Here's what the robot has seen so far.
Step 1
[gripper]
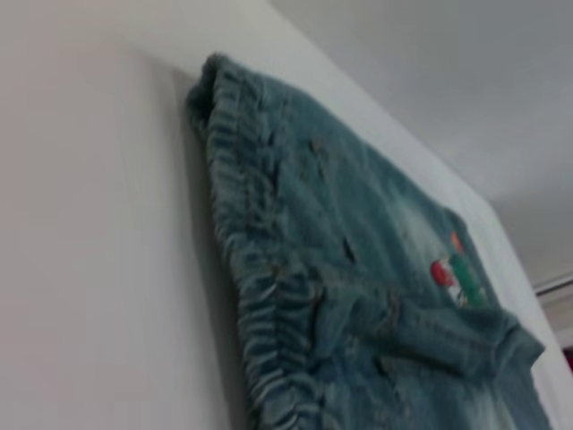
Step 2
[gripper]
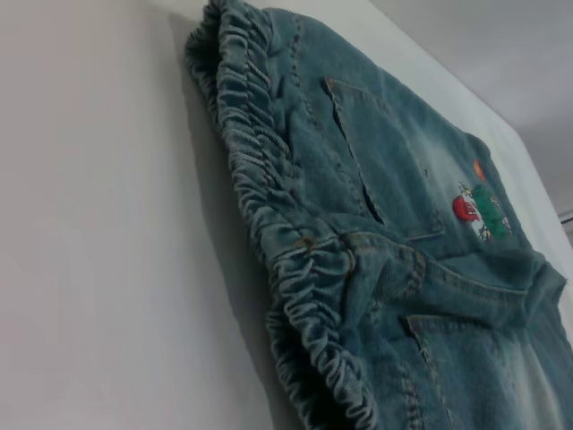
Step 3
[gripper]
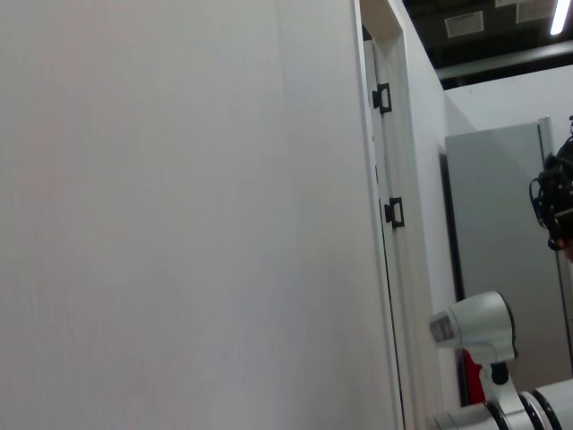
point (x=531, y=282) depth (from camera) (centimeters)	227
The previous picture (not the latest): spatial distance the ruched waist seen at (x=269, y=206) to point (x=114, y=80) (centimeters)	9
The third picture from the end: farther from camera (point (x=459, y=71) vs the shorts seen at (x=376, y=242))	point (x=459, y=71)
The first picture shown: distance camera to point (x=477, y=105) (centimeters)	71
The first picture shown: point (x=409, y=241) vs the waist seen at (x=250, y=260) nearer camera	waist seen at (x=250, y=260)
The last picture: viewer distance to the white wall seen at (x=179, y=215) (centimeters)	53
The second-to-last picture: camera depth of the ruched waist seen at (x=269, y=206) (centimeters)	26
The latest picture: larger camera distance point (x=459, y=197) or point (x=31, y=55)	point (x=459, y=197)
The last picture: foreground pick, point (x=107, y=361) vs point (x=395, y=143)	point (x=107, y=361)
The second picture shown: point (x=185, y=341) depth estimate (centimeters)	22
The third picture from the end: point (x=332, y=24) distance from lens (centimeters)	55
